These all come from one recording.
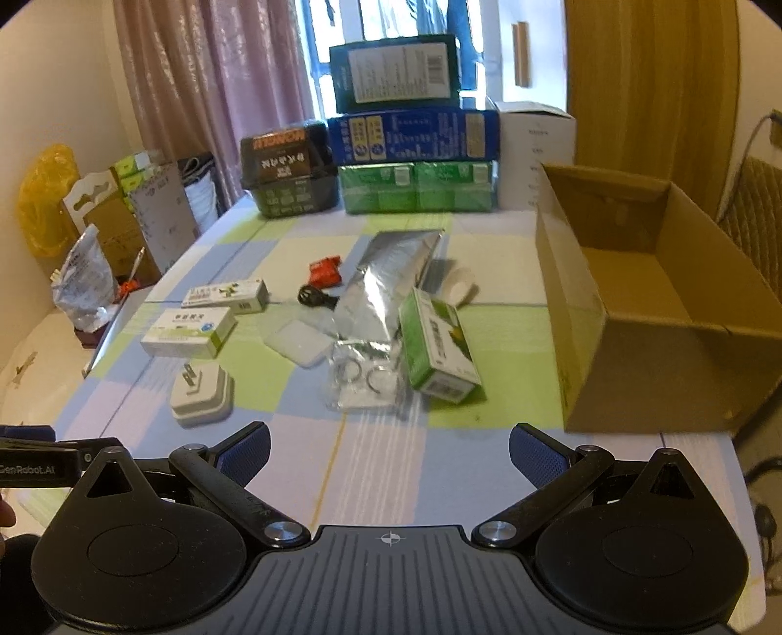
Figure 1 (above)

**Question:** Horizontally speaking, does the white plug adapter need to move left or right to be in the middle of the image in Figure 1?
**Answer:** right

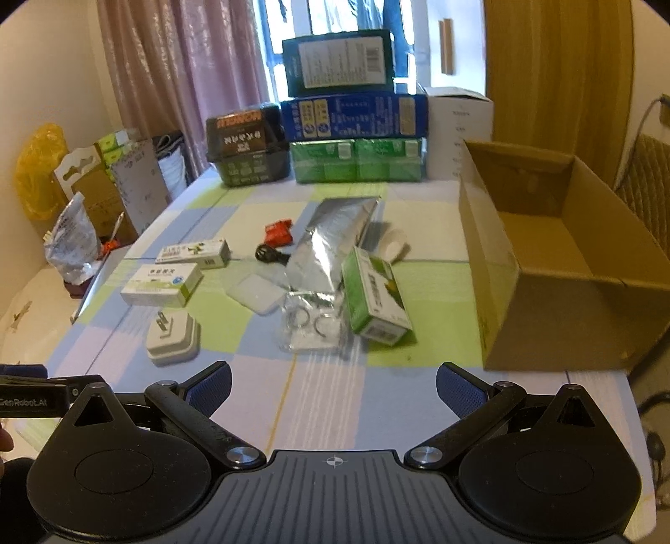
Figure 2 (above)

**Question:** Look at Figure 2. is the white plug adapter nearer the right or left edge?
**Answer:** left

